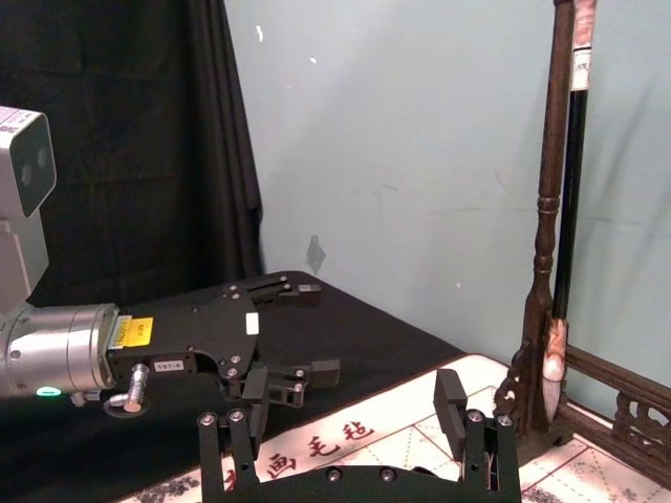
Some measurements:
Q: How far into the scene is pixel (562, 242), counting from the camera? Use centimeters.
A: Somewhere near 24.4cm.
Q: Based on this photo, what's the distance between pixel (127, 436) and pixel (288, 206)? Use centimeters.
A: Looks like 51.5cm.
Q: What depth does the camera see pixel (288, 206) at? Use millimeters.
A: It's roughly 811mm from the lens.
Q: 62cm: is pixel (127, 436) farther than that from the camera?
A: no
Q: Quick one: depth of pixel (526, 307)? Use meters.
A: It's about 0.290m away.
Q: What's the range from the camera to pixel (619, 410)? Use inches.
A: 9.9in.
